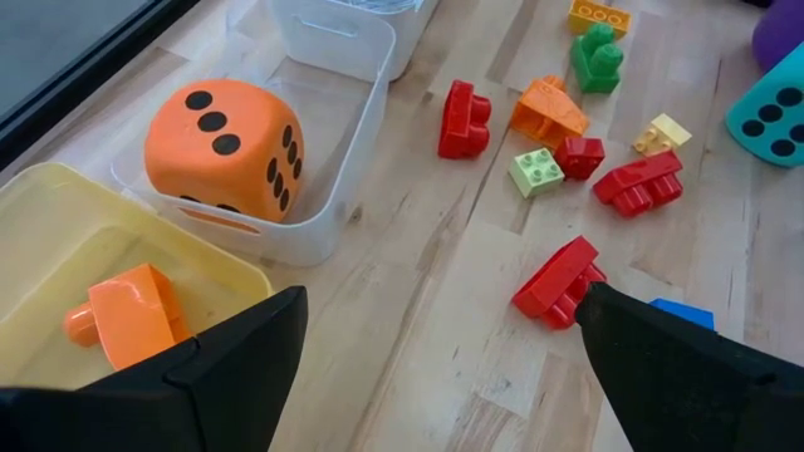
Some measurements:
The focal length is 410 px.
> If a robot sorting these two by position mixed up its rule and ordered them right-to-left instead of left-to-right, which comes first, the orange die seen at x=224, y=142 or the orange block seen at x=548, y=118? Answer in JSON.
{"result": "the orange block"}
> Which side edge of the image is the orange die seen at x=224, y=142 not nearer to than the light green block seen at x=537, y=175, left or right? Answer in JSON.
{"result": "right"}
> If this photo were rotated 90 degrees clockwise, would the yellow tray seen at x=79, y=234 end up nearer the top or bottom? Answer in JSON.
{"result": "top"}
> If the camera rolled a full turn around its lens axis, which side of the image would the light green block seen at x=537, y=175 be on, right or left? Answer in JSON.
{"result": "right"}
